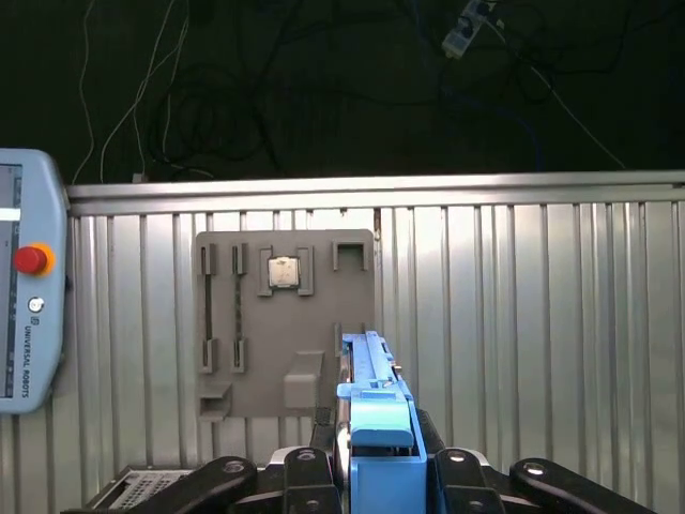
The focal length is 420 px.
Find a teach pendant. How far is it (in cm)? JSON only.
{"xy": [27, 290], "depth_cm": 46.5}
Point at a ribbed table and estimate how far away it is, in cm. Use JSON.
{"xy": [535, 322], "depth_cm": 50.6}
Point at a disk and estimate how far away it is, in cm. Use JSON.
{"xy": [369, 365], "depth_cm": 17.4}
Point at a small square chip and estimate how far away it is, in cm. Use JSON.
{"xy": [284, 273], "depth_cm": 48.3}
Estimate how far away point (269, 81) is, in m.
1.335
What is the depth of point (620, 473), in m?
0.505
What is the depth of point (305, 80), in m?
1.335
